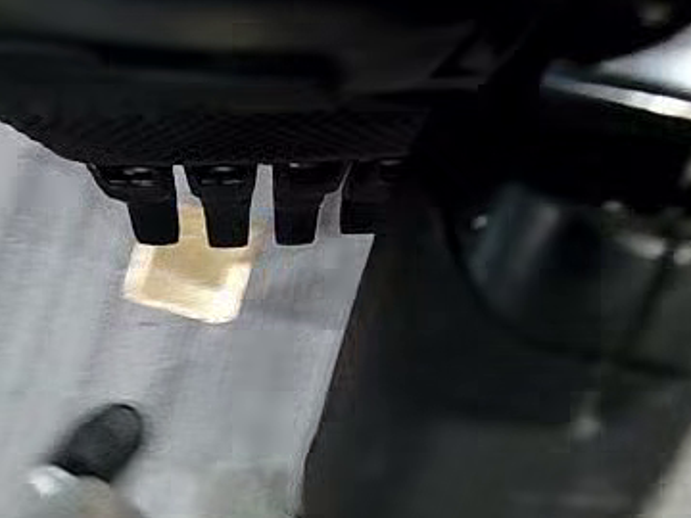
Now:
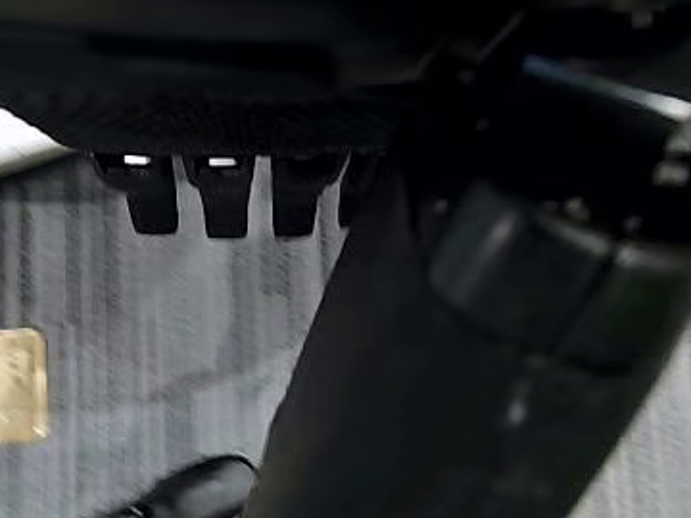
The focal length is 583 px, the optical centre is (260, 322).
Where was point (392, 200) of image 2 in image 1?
on the gripper
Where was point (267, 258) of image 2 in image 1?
hidden
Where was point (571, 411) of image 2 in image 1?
on the gripper
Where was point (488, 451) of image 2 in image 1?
on the gripper
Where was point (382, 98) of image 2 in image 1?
on the gripper
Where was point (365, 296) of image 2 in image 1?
on the gripper
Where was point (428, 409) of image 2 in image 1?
on the gripper
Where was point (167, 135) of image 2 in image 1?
on the gripper
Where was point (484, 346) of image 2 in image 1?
on the gripper
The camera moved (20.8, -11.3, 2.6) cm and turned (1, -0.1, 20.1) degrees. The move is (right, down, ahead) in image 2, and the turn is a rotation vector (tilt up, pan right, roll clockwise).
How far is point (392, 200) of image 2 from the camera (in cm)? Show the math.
In image 1: it moves with the camera, so can't triangulate
Depth by eye ≈ 5.8 cm
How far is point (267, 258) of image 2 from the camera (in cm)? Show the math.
In image 1: hidden, so can't triangulate
Depth by eye ≈ 63.2 cm
